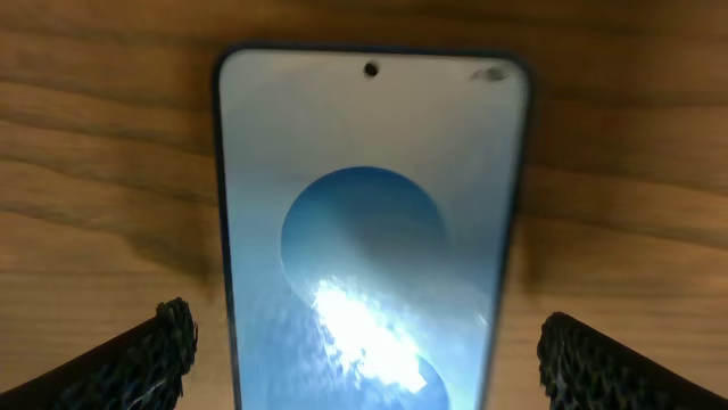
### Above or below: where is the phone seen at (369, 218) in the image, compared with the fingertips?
The phone seen at (369, 218) appears above the fingertips in the image.

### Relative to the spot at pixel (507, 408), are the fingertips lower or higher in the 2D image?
The fingertips are higher in the 2D image.

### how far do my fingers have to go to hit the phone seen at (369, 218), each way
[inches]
The move that takes the tool tip to the phone seen at (369, 218), in its own frame, is 0.1 in to the right, 1.1 in up and 0.5 in forward.

